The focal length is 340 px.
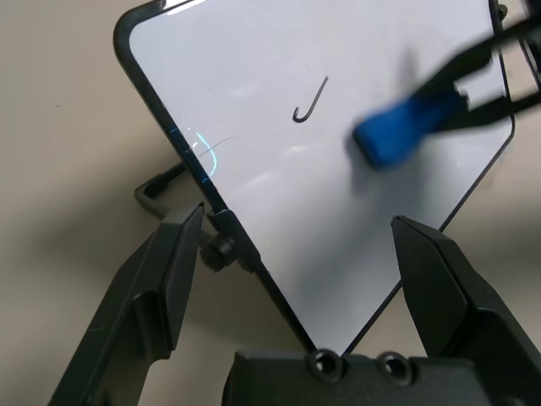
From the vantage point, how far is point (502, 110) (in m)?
0.181

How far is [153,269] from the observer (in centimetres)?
8.2

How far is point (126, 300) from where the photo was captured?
0.239 feet

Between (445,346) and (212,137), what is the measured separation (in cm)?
10.3

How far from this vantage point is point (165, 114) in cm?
12.1

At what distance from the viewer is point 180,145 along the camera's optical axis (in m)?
0.125

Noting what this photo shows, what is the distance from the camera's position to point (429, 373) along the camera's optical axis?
0.193 feet

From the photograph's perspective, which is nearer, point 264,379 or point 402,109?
point 264,379

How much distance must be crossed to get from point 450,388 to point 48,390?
0.703 feet

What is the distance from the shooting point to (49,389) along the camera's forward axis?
186 millimetres

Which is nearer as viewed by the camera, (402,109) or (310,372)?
(310,372)

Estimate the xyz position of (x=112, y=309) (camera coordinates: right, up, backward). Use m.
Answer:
(-0.034, -0.022, -0.071)

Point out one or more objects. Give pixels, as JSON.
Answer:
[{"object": "black knob", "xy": [221, 250]}]

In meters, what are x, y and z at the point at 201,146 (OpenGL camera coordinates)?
(-0.027, 0.023, -0.129)

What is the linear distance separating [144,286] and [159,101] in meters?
0.071

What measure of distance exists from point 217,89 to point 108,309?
0.093m

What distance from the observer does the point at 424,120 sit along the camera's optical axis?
197mm
